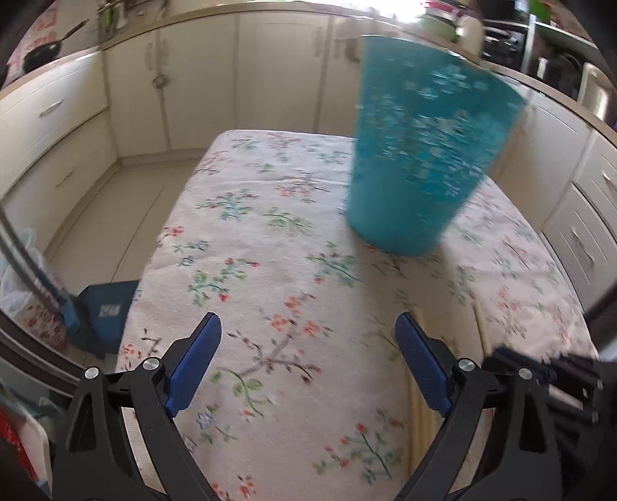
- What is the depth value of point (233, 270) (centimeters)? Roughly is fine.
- It's about 16 centimeters away.
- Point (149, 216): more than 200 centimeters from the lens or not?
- no
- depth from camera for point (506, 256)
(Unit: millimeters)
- It's about 208 millimeters away.
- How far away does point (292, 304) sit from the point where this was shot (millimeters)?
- Approximately 150 millimeters.
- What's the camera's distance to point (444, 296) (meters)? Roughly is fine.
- Roughly 0.17 meters from the viewpoint.
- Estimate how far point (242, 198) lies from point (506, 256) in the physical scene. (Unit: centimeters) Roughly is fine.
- Close to 30 centimeters.
